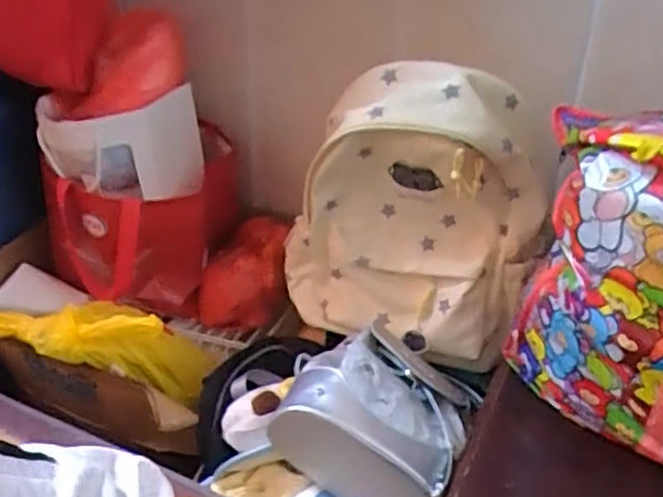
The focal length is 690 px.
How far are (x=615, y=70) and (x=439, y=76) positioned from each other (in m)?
0.233

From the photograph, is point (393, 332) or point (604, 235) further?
point (393, 332)

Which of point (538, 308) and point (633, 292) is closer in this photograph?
point (633, 292)

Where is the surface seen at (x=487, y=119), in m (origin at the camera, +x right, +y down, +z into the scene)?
(0.181, -0.150, 0.804)

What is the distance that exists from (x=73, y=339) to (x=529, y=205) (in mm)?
561

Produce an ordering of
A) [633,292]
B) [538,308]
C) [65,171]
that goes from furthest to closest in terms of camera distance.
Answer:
[65,171] > [538,308] > [633,292]

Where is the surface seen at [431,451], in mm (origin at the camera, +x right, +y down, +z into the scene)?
(105, 213, 728)

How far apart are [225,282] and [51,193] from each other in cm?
26.1

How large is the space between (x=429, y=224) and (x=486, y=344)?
170 millimetres

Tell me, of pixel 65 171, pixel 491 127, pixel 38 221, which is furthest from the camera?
pixel 38 221

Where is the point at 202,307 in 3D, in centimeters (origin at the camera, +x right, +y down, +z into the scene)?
(-18.6, 8.6, 100.5)

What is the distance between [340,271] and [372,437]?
26.4 centimetres

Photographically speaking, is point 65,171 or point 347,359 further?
point 65,171

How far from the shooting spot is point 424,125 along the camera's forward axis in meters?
0.763

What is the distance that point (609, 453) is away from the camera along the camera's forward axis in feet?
2.333

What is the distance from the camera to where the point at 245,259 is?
971 mm

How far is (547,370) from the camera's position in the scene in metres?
0.739

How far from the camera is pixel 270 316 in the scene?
38.96 inches

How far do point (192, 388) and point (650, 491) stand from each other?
0.531 meters

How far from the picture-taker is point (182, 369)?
2.914 feet

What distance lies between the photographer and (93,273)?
97.8 cm

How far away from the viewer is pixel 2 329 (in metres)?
0.848

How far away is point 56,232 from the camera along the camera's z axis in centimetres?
96.4
